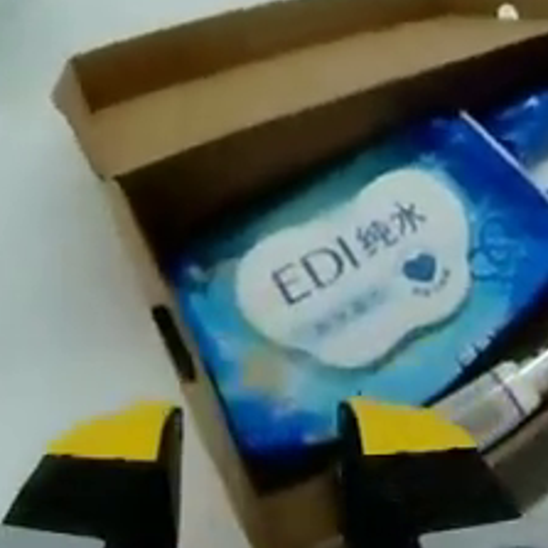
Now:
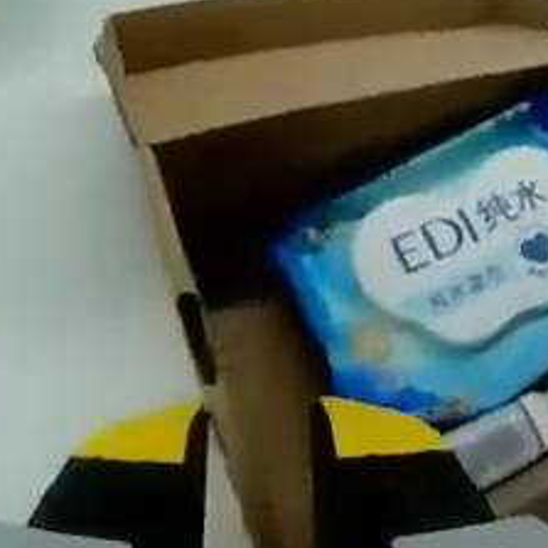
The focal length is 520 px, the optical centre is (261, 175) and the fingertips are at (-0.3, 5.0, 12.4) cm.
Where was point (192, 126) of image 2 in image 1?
[155, 154]
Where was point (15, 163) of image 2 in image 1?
out of view
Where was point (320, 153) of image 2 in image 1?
[274, 165]
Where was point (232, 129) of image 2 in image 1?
[192, 151]
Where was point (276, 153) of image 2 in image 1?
[232, 170]
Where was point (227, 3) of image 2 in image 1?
[179, 31]
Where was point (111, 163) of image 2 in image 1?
[81, 198]
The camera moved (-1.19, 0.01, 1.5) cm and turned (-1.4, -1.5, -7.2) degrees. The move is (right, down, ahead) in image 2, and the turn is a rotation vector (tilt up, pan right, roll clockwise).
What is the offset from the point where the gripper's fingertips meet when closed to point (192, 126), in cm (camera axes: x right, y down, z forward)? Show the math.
Same point in image 1: (155, 154)
Lens distortion: too large to triangulate
Depth by eye ~ 19.3 cm
Right of the camera = (x - centre x) * depth / focal length = (192 - 261) * 19.3 / 520 = -2.6 cm
Down from the camera = (y - centre y) * depth / focal length = (126 - 175) * 19.3 / 520 = -1.8 cm
From the fingertips = (right, down, depth) - fingertips = (-2.6, -1.8, 19.3) - (-0.3, 5.0, 12.4) = (-2.3, -6.8, 6.9) cm
Is that point where the fingertips would close? no
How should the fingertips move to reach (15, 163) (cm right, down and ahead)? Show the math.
Same point in image 1: out of view, so can't triangulate
Depth by eye ~ 29.6 cm
Right of the camera ~ -15.2 cm
Down from the camera ~ -0.8 cm
From the fingertips = (right, down, depth) - fingertips = (-15.2, -0.8, 29.6) - (-0.3, 5.0, 12.4) = (-14.9, -5.8, 17.2) cm
Is that point where the fingertips would close? no
